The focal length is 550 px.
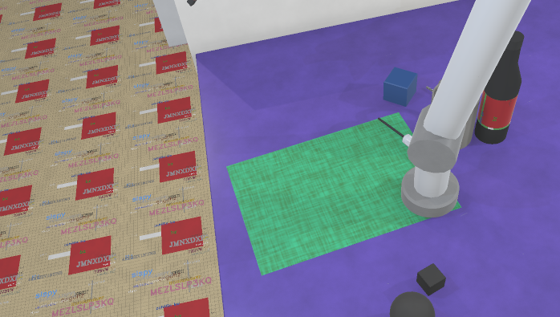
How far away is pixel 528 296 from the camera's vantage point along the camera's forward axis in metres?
0.839

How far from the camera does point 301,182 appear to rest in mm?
1043

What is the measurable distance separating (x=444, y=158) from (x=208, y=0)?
0.681 meters

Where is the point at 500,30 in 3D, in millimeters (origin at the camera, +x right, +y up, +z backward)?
(265, 154, -655)

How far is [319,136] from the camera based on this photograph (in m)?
1.114

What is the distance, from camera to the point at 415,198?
94.3cm

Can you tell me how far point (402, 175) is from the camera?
1023 millimetres

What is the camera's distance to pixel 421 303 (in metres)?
0.787

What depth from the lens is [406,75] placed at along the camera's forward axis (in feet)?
3.686

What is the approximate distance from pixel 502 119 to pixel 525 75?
225 millimetres

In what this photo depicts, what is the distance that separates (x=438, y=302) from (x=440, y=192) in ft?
0.626

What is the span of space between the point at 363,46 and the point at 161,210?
110.3 cm

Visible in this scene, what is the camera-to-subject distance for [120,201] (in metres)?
2.109

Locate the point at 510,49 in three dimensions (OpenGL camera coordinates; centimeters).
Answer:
(37.9, 17.9, -89.4)

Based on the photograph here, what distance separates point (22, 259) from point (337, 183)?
1453 mm

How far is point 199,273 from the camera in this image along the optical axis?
1.859 metres

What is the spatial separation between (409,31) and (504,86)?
409 millimetres

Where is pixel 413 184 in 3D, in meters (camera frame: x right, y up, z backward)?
(0.237, -0.047, -0.963)
